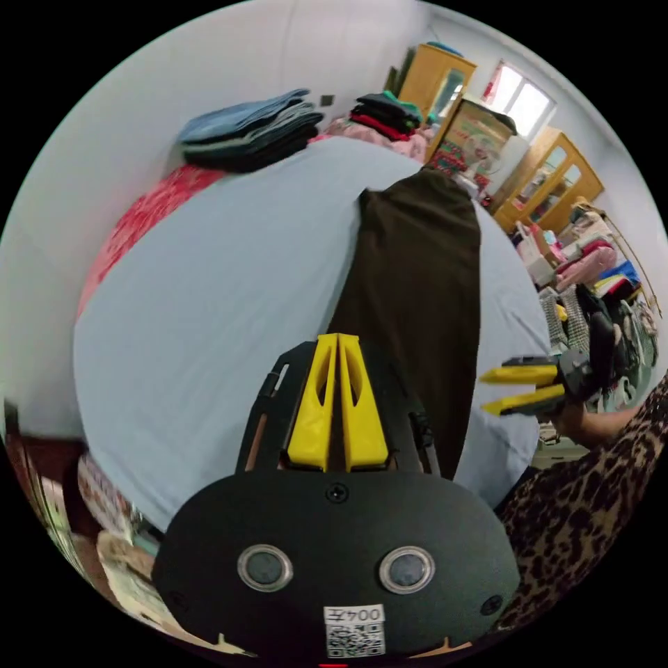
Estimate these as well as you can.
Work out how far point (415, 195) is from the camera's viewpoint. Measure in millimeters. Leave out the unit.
387
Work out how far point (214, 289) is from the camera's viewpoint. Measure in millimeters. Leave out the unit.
260
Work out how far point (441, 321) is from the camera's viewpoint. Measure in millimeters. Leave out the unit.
301
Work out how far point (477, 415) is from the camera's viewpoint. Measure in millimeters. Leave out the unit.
263
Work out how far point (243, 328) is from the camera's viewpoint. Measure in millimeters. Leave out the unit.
251
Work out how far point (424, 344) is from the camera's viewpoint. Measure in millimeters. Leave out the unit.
281
